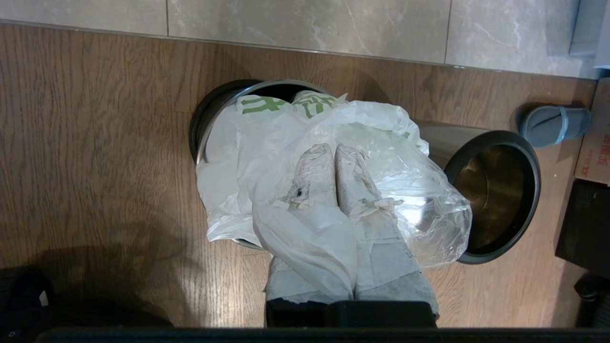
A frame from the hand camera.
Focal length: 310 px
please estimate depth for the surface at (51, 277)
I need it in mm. about 576 millimetres
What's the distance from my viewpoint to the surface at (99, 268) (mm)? about 599 millimetres
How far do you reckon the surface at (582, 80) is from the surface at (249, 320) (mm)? about 1122 millimetres
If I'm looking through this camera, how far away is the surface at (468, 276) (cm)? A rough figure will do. about 93 centimetres
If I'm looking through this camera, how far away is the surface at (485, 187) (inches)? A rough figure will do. about 21 inches
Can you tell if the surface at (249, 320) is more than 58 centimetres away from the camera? yes
